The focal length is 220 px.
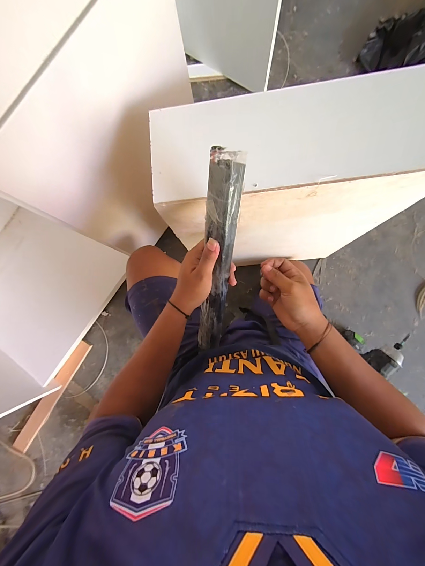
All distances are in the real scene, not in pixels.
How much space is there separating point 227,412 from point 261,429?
3.9 centimetres

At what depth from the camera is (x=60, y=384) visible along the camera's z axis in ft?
2.763

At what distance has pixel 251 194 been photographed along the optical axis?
0.334m

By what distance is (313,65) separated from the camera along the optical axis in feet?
3.013

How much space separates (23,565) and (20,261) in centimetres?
95.8

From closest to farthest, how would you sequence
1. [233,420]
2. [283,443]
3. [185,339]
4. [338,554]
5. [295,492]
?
[338,554]
[295,492]
[283,443]
[233,420]
[185,339]

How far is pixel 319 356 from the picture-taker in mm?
356

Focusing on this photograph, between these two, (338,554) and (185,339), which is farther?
(185,339)

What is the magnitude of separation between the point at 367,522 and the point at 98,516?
187 millimetres

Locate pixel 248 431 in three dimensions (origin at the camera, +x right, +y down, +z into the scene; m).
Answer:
(0.034, 0.139, 0.209)

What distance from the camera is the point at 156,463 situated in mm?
191

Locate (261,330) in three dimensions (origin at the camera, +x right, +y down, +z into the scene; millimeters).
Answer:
(115, 112, 530)

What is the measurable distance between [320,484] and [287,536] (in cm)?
4.5

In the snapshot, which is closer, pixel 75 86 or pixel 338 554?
pixel 338 554

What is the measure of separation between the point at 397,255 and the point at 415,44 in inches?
28.85

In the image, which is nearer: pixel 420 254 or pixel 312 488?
pixel 312 488

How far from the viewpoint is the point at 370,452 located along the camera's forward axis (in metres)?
0.189

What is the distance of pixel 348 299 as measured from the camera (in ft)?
2.640

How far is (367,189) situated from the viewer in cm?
33.6

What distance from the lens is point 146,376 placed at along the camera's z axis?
341mm

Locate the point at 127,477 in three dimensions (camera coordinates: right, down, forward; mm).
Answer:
(-71, 163, 188)

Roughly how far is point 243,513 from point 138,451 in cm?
11.0

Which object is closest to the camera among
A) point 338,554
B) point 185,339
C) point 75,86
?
point 338,554
